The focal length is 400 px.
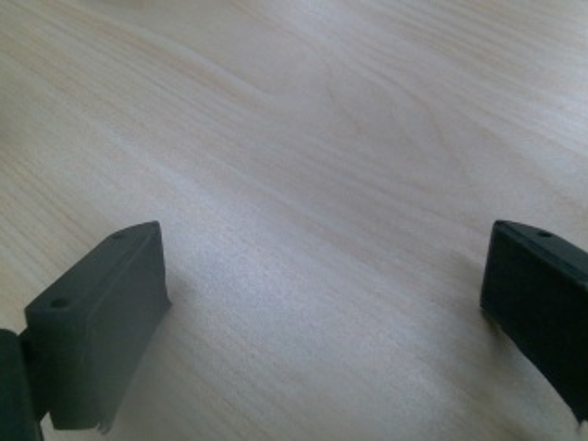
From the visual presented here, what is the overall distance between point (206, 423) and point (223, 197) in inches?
2.33

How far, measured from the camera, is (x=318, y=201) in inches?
4.56

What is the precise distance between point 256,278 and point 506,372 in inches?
2.54

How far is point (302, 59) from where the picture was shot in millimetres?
142

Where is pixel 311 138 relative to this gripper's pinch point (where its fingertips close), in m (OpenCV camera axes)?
(-0.002, -0.032, 0.014)

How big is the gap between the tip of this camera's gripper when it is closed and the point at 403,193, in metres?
0.029

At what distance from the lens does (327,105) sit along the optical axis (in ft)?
0.434

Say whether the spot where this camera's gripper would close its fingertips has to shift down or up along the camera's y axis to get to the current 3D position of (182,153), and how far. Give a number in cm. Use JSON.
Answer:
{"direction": "up", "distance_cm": 2.7}

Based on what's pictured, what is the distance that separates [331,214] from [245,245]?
2.6 centimetres

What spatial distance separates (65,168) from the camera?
0.121 metres

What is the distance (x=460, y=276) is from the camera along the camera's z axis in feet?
0.347

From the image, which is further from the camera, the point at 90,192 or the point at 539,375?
the point at 90,192

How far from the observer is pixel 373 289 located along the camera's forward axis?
0.104 metres

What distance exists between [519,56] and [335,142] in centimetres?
7.8

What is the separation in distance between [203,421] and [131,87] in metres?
0.109

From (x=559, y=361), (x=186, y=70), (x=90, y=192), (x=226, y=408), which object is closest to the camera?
(x=559, y=361)

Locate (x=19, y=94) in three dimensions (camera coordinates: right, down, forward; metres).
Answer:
(-0.095, -0.043, 0.135)

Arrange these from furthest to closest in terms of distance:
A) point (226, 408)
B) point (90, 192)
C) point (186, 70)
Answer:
1. point (186, 70)
2. point (90, 192)
3. point (226, 408)

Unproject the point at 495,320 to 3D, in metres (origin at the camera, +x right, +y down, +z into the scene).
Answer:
(0.049, 0.024, 0.097)

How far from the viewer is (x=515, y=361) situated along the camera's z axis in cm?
9.6

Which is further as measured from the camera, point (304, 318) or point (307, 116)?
point (307, 116)

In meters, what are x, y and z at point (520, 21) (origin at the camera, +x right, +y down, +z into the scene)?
(0.086, -0.076, 0.152)

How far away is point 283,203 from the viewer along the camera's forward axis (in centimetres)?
11.6

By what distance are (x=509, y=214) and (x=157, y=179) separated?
0.339 ft

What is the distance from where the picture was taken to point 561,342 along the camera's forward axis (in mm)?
66

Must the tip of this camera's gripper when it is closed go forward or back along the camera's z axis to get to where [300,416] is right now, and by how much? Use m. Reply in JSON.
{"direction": "back", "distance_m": 0.022}
